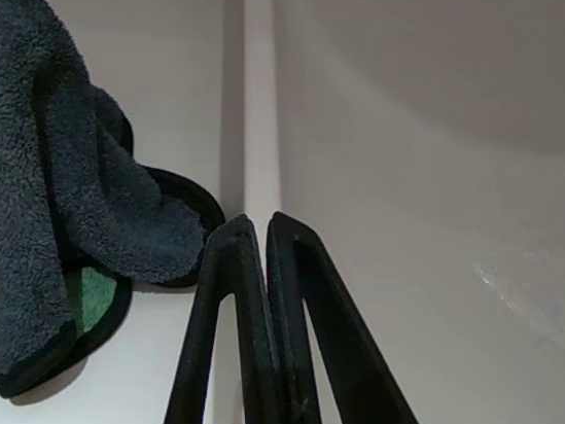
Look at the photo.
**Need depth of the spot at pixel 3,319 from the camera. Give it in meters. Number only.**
0.230

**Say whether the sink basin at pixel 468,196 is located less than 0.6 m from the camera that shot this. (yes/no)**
yes

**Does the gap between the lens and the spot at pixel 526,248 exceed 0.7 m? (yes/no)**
no

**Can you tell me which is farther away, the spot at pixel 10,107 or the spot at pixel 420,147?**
spot at pixel 420,147

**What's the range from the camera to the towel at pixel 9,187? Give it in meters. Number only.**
0.224

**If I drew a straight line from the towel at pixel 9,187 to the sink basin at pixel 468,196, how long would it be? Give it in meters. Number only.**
0.291

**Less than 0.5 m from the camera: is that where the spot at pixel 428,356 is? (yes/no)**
yes

